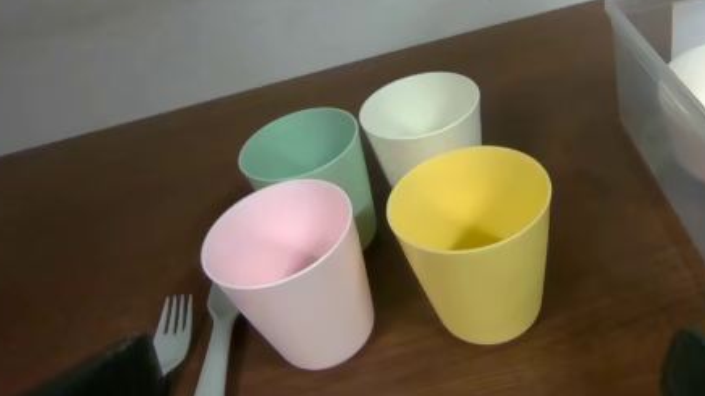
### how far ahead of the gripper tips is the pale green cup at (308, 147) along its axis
266 millimetres

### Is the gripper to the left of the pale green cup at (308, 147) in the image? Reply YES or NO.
NO

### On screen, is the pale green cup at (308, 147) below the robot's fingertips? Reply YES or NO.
NO

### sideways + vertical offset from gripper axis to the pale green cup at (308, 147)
78 millimetres to the left and 74 millimetres down

